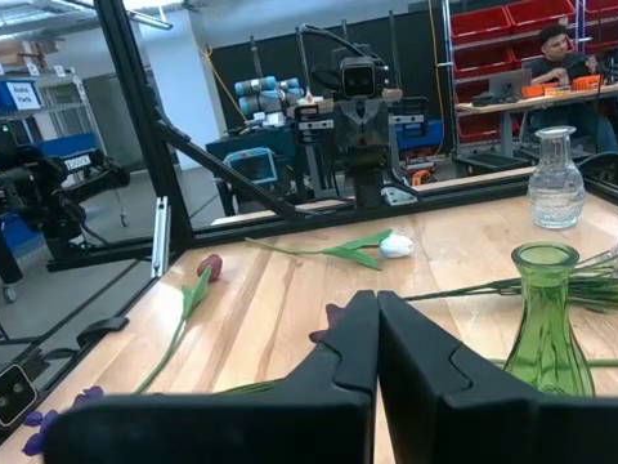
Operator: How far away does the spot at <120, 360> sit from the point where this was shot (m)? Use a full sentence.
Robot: The spot at <120, 360> has a depth from the camera of 0.5 m.
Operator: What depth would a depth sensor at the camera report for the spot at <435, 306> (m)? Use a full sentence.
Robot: In this image, the depth of the spot at <435, 306> is roughly 0.4 m.
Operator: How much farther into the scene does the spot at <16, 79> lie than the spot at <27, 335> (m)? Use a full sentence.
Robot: The distance from the camera to the spot at <16, 79> exceeds that to the spot at <27, 335> by 1.5 m.
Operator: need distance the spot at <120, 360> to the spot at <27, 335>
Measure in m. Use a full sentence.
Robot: The actual distance between the spot at <120, 360> and the spot at <27, 335> is close to 2.7 m.
